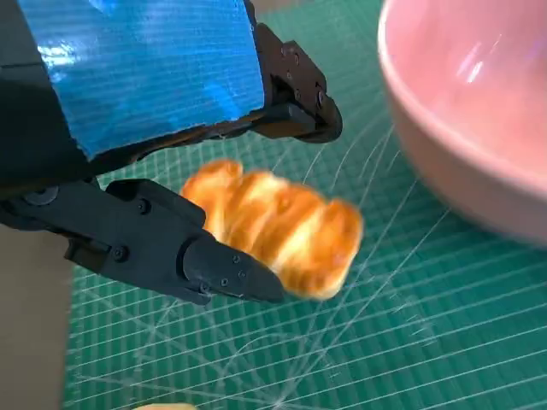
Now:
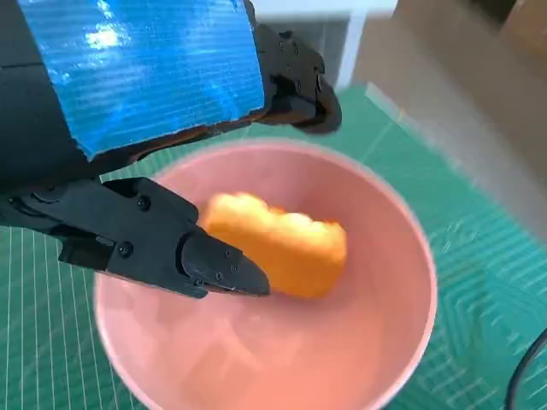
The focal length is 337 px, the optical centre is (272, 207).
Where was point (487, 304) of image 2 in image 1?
out of view
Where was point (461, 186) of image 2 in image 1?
out of view
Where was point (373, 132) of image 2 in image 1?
out of view
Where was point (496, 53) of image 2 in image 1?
out of view
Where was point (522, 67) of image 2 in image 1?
out of view
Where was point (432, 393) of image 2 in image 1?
out of view
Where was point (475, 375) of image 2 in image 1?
out of view
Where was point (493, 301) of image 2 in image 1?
out of view
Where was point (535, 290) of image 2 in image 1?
out of view
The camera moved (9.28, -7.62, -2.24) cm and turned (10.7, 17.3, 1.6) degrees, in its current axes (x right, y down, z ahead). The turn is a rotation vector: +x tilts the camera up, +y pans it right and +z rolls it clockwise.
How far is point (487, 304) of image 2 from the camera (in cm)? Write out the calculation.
Match in image 1: out of view, so can't triangulate
Depth by eye ≈ 28.7 cm
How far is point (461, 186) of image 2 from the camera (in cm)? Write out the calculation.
Match in image 1: out of view, so can't triangulate
Depth by eye ≈ 37.6 cm
